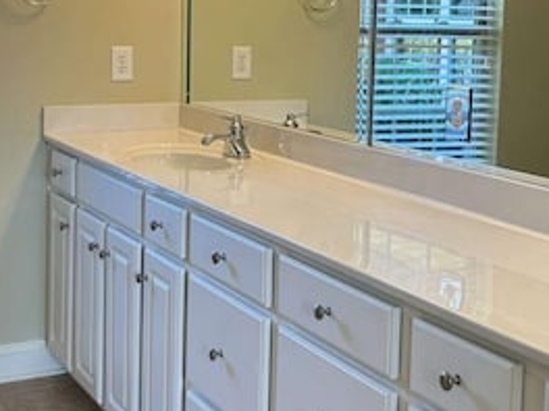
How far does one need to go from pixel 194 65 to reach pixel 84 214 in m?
0.76

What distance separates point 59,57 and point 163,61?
0.39m

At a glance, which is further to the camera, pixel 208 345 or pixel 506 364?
pixel 208 345

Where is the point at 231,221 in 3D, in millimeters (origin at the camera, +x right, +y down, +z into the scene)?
(-91, 31, 2067)

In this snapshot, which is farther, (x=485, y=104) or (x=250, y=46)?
(x=250, y=46)

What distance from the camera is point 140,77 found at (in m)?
3.41

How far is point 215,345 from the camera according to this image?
2198 mm

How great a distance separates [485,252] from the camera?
6.06 ft

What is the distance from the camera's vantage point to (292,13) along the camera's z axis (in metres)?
2.87

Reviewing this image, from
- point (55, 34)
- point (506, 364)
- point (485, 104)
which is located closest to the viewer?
point (506, 364)

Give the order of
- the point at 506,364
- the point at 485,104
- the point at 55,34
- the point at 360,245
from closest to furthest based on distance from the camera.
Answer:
1. the point at 506,364
2. the point at 360,245
3. the point at 485,104
4. the point at 55,34

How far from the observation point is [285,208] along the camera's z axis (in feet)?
7.12

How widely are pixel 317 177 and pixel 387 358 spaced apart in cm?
104

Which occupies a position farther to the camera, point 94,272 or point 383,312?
point 94,272

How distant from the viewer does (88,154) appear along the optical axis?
2863 mm

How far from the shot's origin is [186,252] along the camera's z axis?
2.30 metres

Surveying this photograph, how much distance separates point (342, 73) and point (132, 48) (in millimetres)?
1017

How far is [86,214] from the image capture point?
2927 mm

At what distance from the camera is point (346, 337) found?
173 centimetres

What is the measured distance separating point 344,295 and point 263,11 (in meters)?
1.52

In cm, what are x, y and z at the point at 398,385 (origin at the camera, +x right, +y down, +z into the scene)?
(20, 29, 162)

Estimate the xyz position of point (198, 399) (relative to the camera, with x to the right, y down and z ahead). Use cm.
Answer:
(-18, 45, 230)

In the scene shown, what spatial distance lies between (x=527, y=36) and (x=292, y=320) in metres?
0.81
